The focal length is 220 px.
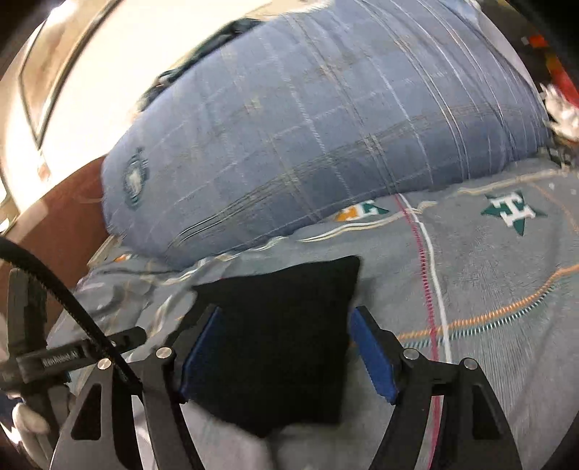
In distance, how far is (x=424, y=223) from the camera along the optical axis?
238mm

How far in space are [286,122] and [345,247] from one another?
0.231 meters

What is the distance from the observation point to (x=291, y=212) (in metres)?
0.402

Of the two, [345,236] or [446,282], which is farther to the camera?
[345,236]

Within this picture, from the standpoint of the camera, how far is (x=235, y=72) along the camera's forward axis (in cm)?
32.4

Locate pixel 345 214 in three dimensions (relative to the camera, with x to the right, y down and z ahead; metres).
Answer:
(0.101, -0.059, 0.370)

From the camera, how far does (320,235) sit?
34.8cm

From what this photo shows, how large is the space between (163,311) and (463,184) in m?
0.584

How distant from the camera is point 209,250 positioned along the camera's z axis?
0.488 metres

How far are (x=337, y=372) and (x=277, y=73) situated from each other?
0.440 m

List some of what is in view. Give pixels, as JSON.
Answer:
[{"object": "brown headboard", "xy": [62, 231]}, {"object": "folded pants", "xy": [275, 336]}]

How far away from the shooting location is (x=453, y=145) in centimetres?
26.3

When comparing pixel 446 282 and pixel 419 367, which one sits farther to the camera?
pixel 446 282

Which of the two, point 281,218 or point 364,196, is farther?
point 281,218

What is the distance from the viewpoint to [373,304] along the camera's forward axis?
193 millimetres

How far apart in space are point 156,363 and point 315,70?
42.4 cm

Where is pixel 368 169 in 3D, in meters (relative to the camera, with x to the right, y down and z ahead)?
(0.134, -0.130, 0.331)

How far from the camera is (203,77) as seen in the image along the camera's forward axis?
1.119ft
